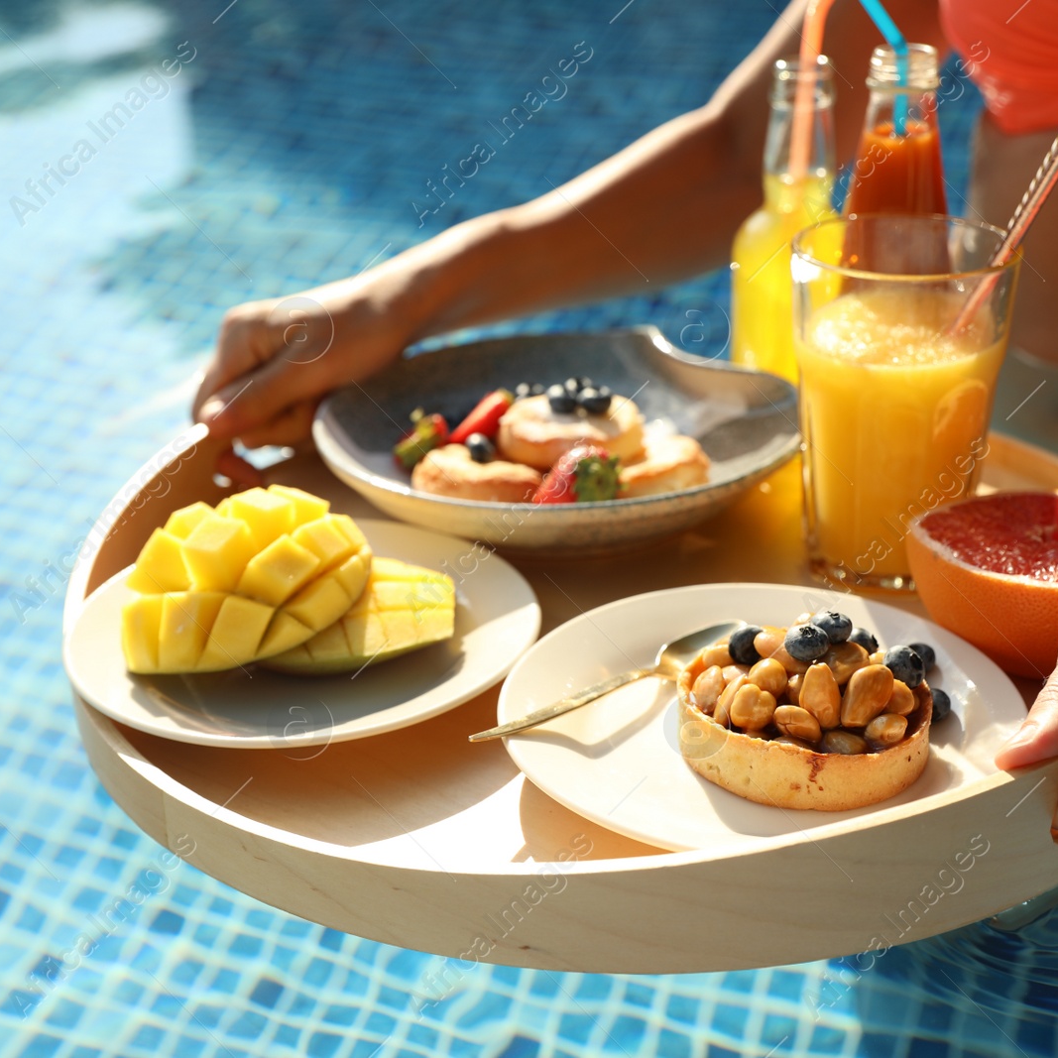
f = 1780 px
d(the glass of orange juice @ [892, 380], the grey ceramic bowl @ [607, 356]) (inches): 8.3
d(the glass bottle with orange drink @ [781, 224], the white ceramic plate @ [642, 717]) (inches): 12.8
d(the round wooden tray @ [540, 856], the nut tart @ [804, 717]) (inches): 4.1
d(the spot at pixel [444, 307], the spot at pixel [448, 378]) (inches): 1.4
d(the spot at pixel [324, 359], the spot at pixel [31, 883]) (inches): 19.9
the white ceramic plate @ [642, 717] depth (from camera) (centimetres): 66.6
